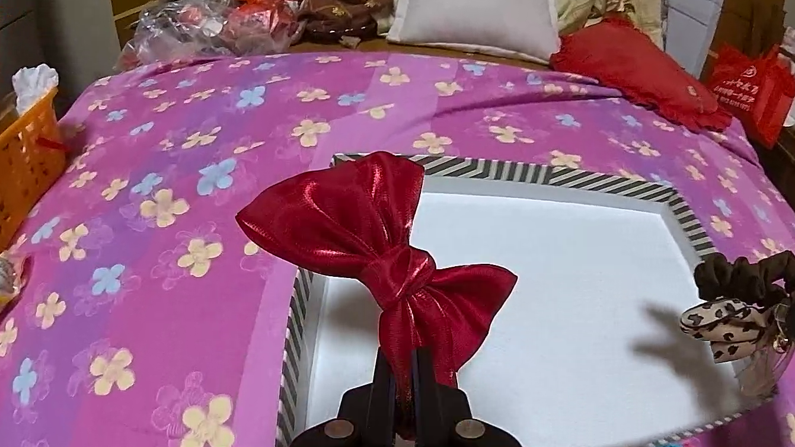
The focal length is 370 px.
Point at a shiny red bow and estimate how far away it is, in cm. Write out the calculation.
Position in the image: (370, 245)
Opposite edges: (308, 172), (474, 355)
Size in pixels = sqrt((474 - 308)^2 + (355 - 172)^2) = 247 px
True size: about 9.2 cm
Depth = focal length * true size / size in pixels = 370 * 9.2 / 247 = 13.8 cm
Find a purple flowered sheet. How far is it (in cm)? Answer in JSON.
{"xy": [169, 197], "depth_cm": 27.4}
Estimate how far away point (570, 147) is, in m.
0.384
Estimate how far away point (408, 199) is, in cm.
13.3
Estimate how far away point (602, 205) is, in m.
0.305
